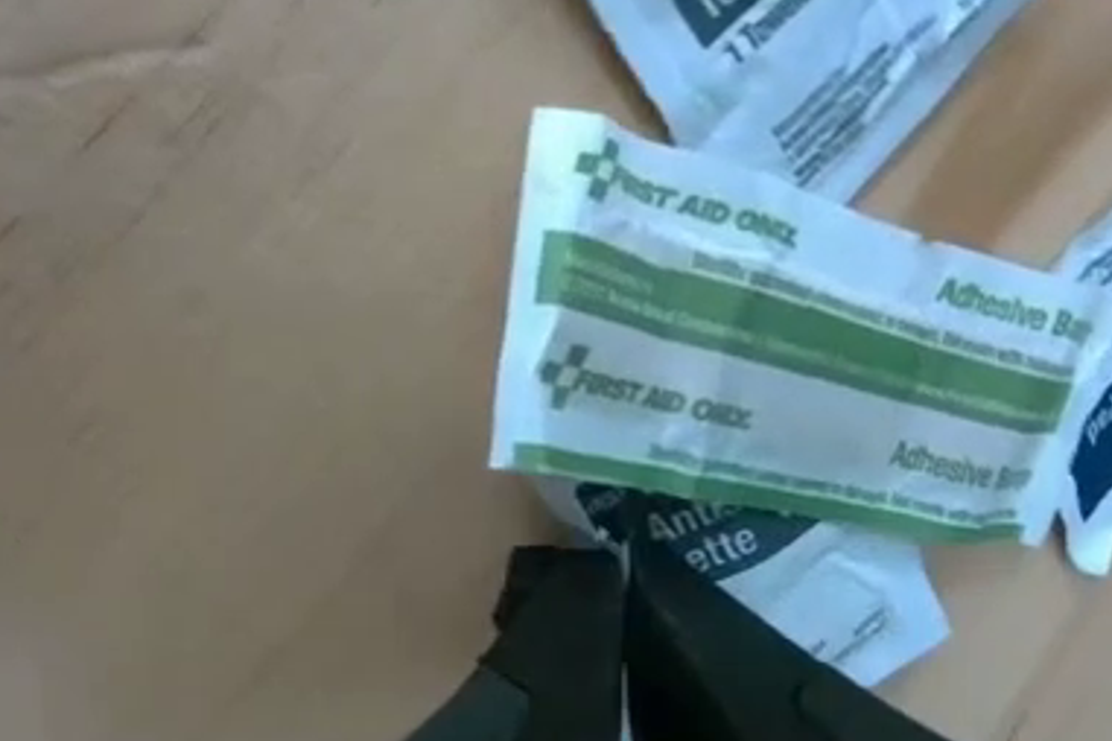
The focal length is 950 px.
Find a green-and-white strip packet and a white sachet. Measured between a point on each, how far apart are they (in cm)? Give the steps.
Green-and-white strip packet: pixel (792, 360), depth ≈ 10.2 cm
White sachet: pixel (804, 10), depth ≈ 9.4 cm
Offset in the image plane ≈ 3.5 cm
Depth offset = 10.2 − 9.4 = 0.8 cm
Distance = √(offset in the image plane² + depth offset²) = √(3.5² + 0.8²) = 3.6 cm
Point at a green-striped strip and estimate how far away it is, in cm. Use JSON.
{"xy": [693, 310], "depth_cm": 9.5}
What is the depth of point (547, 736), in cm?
6.2
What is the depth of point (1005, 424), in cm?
12.0
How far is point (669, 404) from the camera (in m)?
0.10
